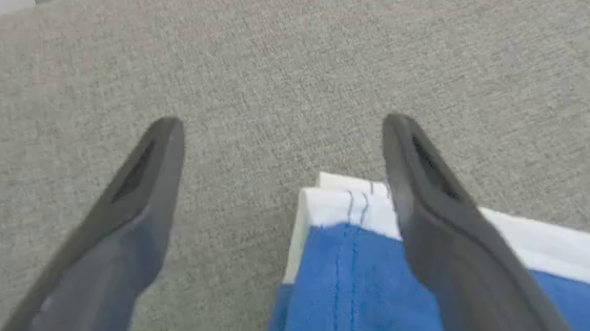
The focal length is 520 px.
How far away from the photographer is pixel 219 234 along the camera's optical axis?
0.146 meters

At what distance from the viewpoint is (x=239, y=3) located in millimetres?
185

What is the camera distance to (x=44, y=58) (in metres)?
0.171

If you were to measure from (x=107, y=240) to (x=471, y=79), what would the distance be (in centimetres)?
13.3

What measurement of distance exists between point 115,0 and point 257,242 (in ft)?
0.359

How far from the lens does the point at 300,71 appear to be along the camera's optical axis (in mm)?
170

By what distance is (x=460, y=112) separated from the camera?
0.166m

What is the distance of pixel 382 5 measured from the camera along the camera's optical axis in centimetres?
18.6

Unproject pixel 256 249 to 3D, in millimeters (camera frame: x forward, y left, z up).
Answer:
(145, 11, -23)

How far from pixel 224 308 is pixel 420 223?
2.93 inches

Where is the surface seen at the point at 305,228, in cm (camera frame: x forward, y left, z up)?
(14.2, -0.2, -1.6)

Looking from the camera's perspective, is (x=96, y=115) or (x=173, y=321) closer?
(x=173, y=321)

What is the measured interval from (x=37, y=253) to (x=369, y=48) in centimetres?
12.2

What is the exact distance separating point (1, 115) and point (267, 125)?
8.6 cm

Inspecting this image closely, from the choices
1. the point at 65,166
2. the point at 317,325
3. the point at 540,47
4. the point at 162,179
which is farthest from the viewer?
the point at 540,47

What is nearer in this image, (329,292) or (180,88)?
(329,292)

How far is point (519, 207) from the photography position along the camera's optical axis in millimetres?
155

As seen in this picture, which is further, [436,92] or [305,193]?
[436,92]

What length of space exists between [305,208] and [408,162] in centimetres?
5.8

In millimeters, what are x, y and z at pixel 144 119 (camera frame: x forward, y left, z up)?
(160, 48, 15)

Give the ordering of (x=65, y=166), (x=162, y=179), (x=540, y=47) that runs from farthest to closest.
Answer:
(x=540, y=47), (x=65, y=166), (x=162, y=179)

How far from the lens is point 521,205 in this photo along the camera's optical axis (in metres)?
0.155

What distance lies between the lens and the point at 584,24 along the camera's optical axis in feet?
0.606
